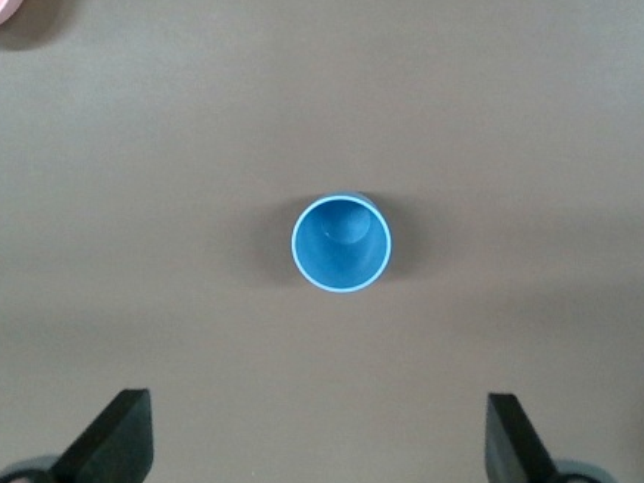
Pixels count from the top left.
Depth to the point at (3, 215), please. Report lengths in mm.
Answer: 580 mm
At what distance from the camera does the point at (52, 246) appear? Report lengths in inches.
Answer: 23.0 in
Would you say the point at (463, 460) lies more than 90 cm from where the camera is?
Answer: nope
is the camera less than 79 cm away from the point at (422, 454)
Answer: yep
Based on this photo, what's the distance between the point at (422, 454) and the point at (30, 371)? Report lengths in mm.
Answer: 415 mm
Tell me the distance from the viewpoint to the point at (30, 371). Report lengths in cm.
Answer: 61.8 cm
